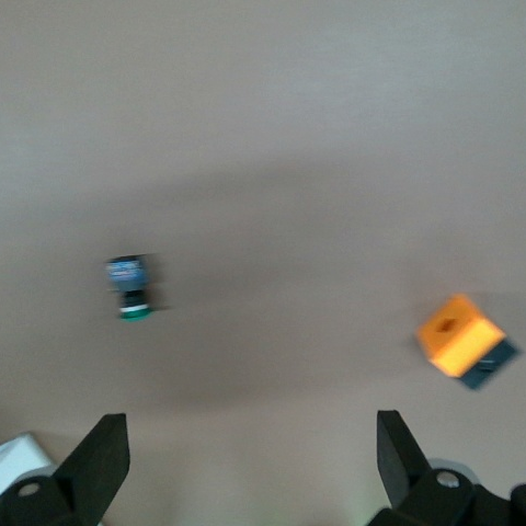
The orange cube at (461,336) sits 363 millimetres from the gripper's fingertips.
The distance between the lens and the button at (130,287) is 514 millimetres.
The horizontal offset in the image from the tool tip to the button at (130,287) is 168 millimetres left.
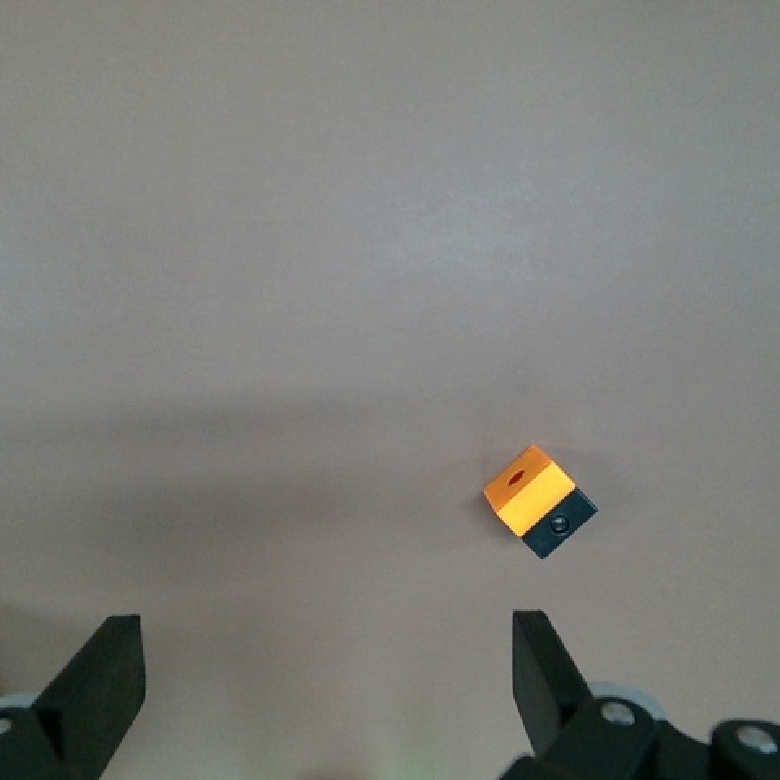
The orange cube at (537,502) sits 447 millimetres from the gripper's fingertips.
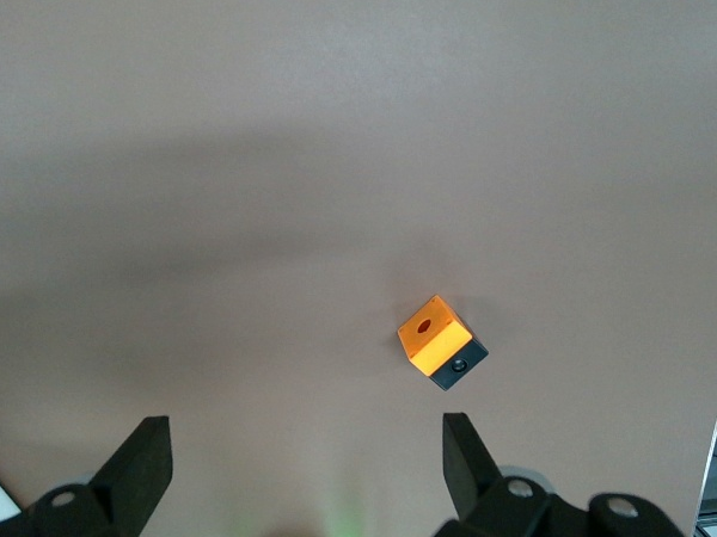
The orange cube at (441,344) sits 391 millimetres from the gripper's fingertips.
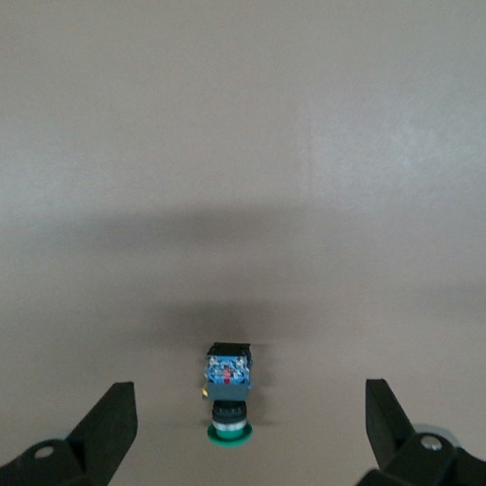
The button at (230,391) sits 158 millimetres from the gripper's fingertips.
